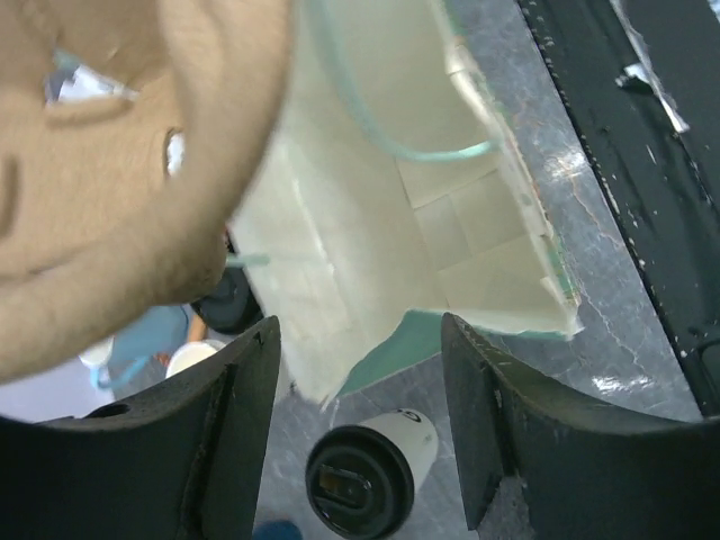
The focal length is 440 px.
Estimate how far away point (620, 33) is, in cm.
35.8
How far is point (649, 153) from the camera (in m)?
0.35
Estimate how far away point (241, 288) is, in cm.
38.6
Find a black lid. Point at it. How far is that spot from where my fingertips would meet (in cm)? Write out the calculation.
Where the fingertips would meet: pixel (361, 326), depth ≈ 14.9 cm
Black lid: pixel (358, 475), depth ≈ 32.8 cm
Forward = object depth - fingertip depth = 32.8 - 14.9 = 17.9 cm
Right of the fingertips ≈ -0.4 cm
Down from the fingertips ≈ 13.4 cm
Distance = sqrt(forward^2 + right^2 + down^2) = sqrt(17.9^2 + (-0.4)^2 + 13.4^2) = 22.4 cm
